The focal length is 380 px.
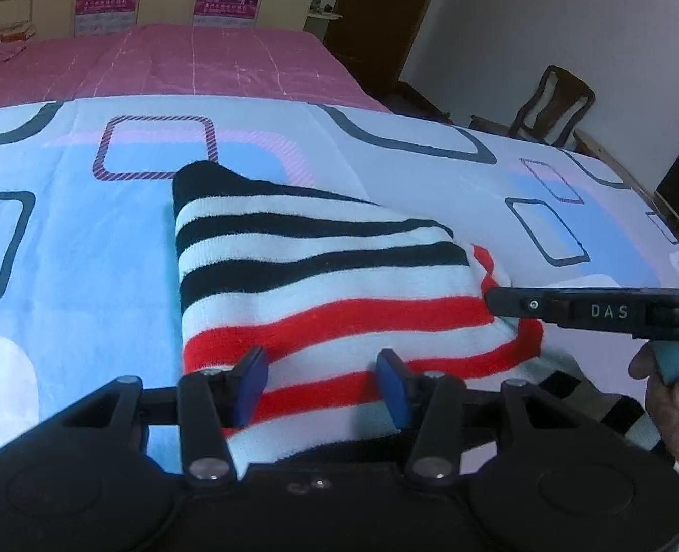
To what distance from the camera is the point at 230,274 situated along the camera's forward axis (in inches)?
6.87

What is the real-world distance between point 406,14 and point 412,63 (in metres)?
0.49

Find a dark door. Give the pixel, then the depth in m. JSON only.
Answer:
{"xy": [382, 1], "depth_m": 2.381}

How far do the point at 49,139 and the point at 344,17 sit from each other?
112.12 inches

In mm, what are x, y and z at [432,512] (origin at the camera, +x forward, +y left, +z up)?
(50, -15, -37)

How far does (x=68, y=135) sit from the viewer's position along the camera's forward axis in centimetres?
25.6

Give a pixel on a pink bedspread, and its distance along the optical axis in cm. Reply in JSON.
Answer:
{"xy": [189, 61], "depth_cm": 104.9}

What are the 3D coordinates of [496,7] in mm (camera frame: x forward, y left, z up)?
(2046, -1159, 1919)

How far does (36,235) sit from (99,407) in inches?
7.34

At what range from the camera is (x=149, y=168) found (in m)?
0.26

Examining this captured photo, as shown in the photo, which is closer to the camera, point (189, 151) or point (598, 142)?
point (189, 151)

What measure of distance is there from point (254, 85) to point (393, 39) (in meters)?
2.31

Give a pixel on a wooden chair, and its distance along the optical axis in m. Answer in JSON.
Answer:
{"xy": [550, 103], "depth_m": 1.879}

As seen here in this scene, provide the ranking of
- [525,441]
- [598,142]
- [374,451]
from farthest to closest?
[598,142], [374,451], [525,441]

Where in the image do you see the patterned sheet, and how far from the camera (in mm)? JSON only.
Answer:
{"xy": [51, 240], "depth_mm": 189}

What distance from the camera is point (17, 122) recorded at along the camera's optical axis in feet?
0.81

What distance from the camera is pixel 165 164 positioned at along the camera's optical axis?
0.27 meters

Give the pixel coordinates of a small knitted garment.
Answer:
(321, 271)

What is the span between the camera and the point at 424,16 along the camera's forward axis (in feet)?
8.57

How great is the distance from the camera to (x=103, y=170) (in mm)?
241

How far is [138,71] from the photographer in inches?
36.10

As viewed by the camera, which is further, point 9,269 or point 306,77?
point 306,77
